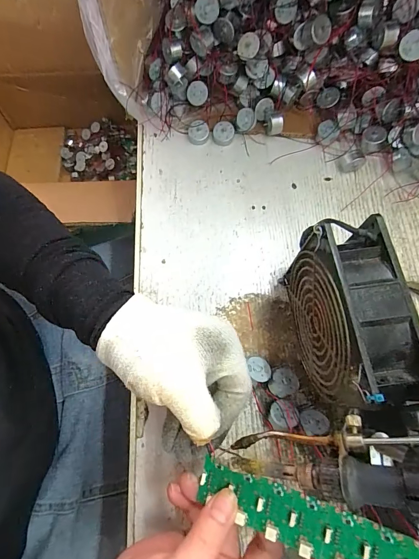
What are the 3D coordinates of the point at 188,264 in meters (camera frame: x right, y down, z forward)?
(-0.022, -0.016, 0.340)

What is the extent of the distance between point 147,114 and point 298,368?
0.318 meters

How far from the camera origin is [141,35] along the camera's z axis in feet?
1.074

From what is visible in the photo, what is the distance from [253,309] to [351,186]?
0.178 m

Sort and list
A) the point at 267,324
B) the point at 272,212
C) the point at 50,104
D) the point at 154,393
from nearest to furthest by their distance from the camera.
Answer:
1. the point at 154,393
2. the point at 267,324
3. the point at 272,212
4. the point at 50,104

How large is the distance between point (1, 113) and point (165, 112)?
554 mm

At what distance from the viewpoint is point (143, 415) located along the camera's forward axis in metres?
0.296

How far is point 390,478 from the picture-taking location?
167mm

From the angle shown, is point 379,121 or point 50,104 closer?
point 379,121

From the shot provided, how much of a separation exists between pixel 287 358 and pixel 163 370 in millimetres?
150

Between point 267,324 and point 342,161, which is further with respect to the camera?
point 342,161

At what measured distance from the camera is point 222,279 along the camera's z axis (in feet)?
1.106

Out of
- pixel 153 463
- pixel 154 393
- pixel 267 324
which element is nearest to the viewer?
pixel 154 393

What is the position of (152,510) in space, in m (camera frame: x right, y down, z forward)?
(-0.048, 0.190, 0.274)

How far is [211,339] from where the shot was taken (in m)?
0.227

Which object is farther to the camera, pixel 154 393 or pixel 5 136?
pixel 5 136

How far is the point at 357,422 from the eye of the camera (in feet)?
0.626

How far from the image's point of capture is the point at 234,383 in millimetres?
235

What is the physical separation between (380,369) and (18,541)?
39.9 cm

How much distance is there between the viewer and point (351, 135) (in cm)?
37.8

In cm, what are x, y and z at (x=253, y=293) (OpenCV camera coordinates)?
(4.3, 1.3, 33.5)

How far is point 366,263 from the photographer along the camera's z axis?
0.228m

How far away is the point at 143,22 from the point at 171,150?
122 millimetres
